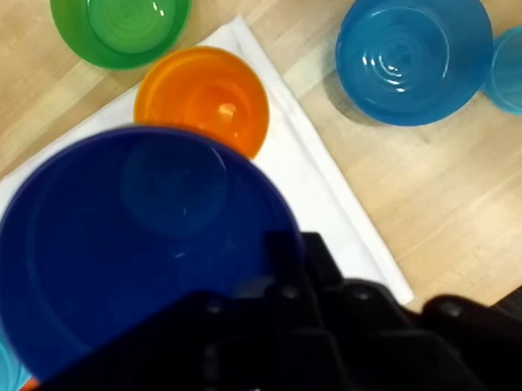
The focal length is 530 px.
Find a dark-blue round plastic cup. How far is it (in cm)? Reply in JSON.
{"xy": [415, 30], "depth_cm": 46.1}
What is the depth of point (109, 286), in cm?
21.1
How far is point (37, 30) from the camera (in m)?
0.502
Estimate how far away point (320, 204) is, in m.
0.494
